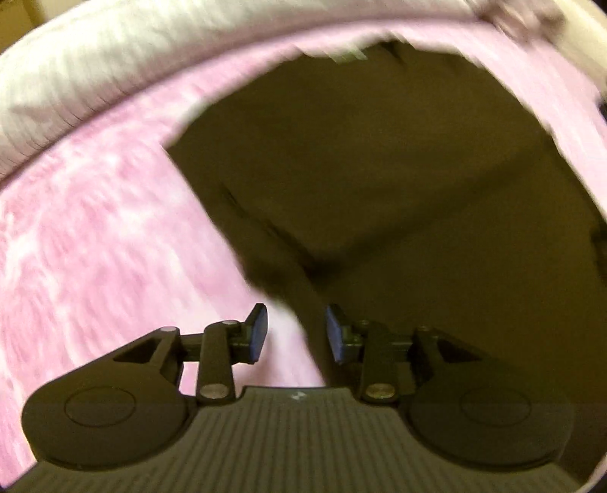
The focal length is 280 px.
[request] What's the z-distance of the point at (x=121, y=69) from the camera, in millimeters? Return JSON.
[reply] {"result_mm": 266}
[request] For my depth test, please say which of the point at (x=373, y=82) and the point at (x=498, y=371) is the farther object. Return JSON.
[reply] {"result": "point at (x=373, y=82)"}
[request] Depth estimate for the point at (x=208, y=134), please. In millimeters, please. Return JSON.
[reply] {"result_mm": 268}
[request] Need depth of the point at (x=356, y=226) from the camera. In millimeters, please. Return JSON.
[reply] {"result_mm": 207}
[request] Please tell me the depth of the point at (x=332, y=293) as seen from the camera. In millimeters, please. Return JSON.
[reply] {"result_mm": 194}
